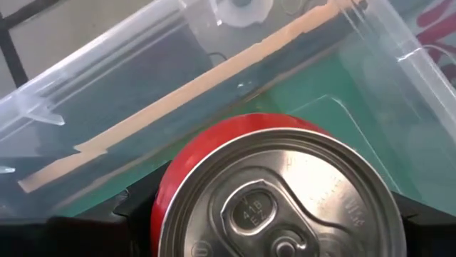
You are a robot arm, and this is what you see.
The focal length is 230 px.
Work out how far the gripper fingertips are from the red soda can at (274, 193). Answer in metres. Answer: approx 0.044m
